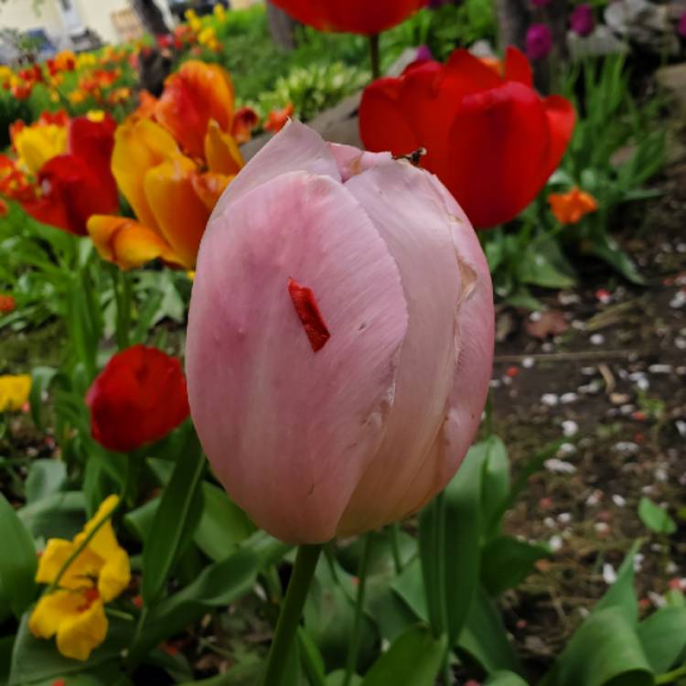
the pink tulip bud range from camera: 21.5 cm
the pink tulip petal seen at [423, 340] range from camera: 21.8 cm
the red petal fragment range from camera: 21.2 cm
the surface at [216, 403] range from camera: 22.6 cm
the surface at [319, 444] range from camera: 21.9 cm
